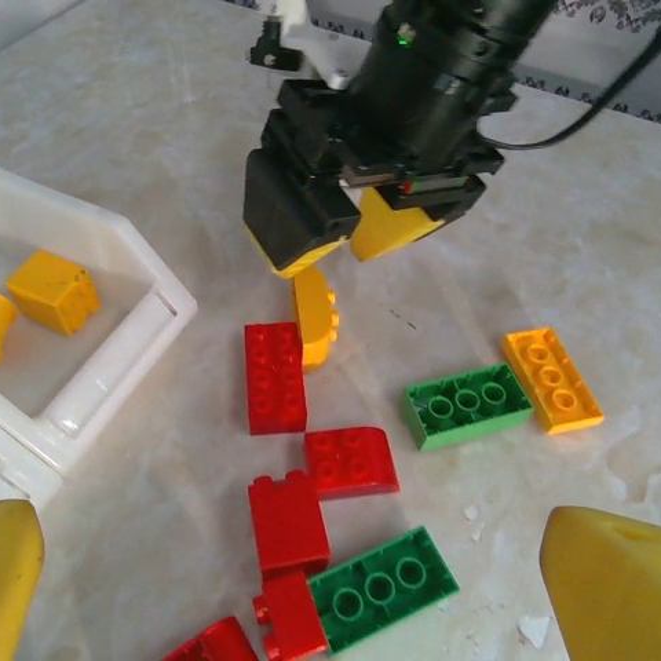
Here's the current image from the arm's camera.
If a level laser beam moves upward across the image from its bottom, which of the green brick at (x=369, y=592) or the yellow lego at (x=54, y=292) does it cross first?
Answer: the green brick
Would someone who claims the yellow lego at (x=54, y=292) lies left of the image centre be mistaken?
Answer: no
If the picture were mirrored top-to-bottom, would the green brick at (x=369, y=592) then sit nearer the top edge than the red lego at (x=274, y=371)?
Answer: yes
Mirror the photo across its vertical centre line. From the yellow lego at (x=54, y=292), which way is the red lego at (x=274, y=371) now, left or right?
Answer: left
